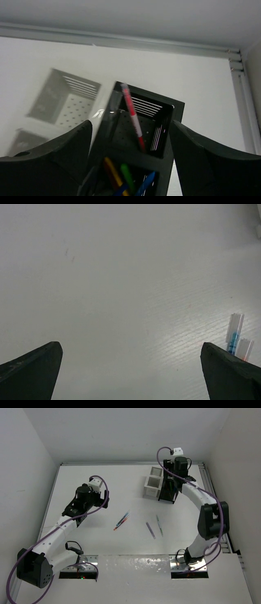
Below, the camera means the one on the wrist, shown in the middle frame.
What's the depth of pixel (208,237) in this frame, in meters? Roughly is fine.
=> 0.37 m
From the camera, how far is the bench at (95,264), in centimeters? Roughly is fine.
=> 37 cm
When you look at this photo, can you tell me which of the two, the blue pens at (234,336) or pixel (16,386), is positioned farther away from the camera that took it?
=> the blue pens at (234,336)
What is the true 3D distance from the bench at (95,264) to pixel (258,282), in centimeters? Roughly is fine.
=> 25 cm
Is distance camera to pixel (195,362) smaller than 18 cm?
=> no
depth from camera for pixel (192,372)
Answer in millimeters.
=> 309 mm
